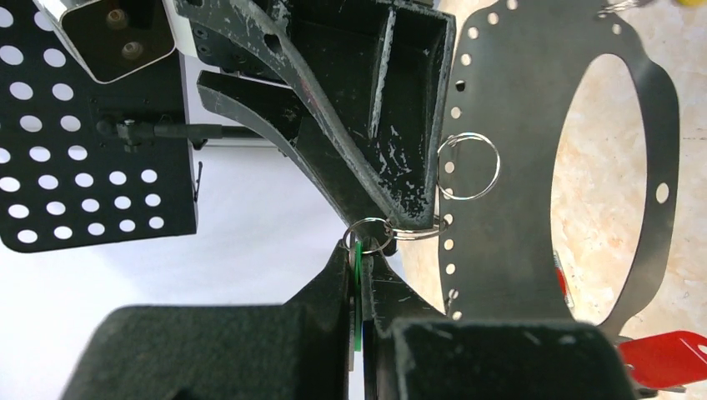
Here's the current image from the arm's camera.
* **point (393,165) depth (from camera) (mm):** 127
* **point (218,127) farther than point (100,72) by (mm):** 376
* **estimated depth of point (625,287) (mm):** 351
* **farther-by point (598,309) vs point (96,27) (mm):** 235
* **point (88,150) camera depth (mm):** 519
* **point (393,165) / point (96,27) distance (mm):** 132
